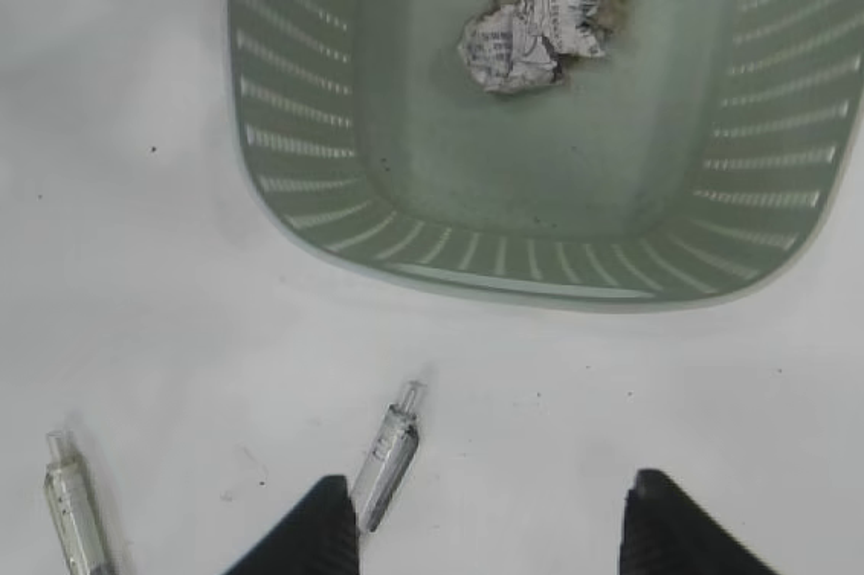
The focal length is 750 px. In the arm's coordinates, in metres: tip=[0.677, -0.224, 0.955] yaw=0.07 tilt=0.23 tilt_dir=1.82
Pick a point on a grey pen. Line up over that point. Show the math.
Grey pen: pixel (66, 481)
Spot straight below the gripper: (493, 319)
Error right in the picture: about -0.159 m
Error up in the picture: about -0.060 m
Picture right, in the arm's axes = (cos(yaw), sin(yaw)) = (cos(0.07), sin(0.07)) = (0.998, 0.070)
Picture up, in the arm's axes = (-sin(yaw), cos(yaw)) = (-0.070, 0.998)
Move = error right * picture right + error up * picture up = -0.159 * (0.998, 0.070) + (-0.060) * (-0.070, 0.998) = (-0.154, -0.071) m
New position = tip + move = (0.677, -0.224) + (-0.154, -0.071) = (0.523, -0.295) m
Length of the move = sqrt((-0.154)^2 + (-0.071)^2) = 0.170 m
Lined up to begin with (within 0.02 m)? 0.170 >= 0.02, so no
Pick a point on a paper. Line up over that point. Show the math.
Paper: pixel (513, 46)
Spot straight below the gripper: (493, 319)
Error right in the picture: about 0.006 m
Error up in the picture: about 0.093 m
Picture right, in the arm's axes = (cos(yaw), sin(yaw)) = (cos(0.07), sin(0.07)) = (0.998, 0.070)
Picture up, in the arm's axes = (-sin(yaw), cos(yaw)) = (-0.070, 0.998)
Move = error right * picture right + error up * picture up = 0.006 * (0.998, 0.070) + 0.093 * (-0.070, 0.998) = (-0.001, 0.093) m
New position = tip + move = (0.677, -0.224) + (-0.001, 0.093) = (0.676, -0.131) m
Length of the move = sqrt((-0.001)^2 + 0.093^2) = 0.093 m
Lined up to begin with (within 0.02 m)? 0.093 >= 0.02, so no
